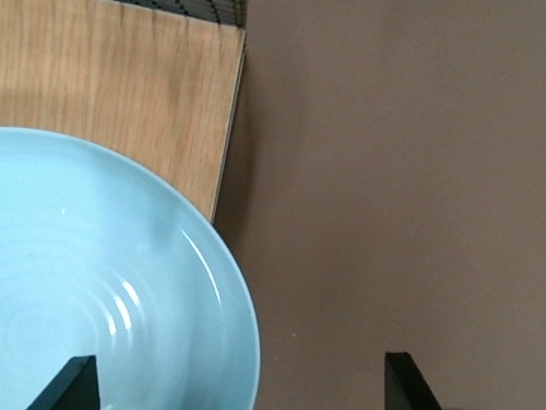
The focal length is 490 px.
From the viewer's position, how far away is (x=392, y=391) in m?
0.139

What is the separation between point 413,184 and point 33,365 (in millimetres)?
278

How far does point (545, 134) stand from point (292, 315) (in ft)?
0.783

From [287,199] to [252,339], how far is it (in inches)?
7.25

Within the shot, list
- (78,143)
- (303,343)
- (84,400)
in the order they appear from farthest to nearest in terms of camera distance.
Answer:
(303,343) > (78,143) > (84,400)

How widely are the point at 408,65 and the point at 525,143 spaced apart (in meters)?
0.110

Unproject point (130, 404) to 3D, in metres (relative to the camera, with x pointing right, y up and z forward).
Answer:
(-0.060, -0.084, 0.211)

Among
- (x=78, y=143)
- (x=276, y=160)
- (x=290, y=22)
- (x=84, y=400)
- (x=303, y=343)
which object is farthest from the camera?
(x=303, y=343)

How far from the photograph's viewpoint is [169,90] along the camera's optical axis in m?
0.185

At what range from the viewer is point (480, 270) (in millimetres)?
391

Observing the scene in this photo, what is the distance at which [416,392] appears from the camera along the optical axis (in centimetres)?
12.4

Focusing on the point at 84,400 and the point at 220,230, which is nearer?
the point at 84,400

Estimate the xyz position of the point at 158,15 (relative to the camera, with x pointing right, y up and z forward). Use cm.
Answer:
(-4.2, 7.0, 17.7)

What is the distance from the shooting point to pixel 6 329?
0.653 feet

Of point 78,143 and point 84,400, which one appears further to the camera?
point 78,143

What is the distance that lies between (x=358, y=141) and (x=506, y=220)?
0.444 feet

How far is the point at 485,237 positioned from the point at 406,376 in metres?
0.285

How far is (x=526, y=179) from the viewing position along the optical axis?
0.374 m

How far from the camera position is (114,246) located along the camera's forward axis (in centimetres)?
19.5

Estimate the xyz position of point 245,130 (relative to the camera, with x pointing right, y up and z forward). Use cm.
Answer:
(-2.0, 5.4, 35.1)

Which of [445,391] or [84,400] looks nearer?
[84,400]

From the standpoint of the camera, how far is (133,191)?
0.617ft

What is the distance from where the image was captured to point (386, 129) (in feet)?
1.177
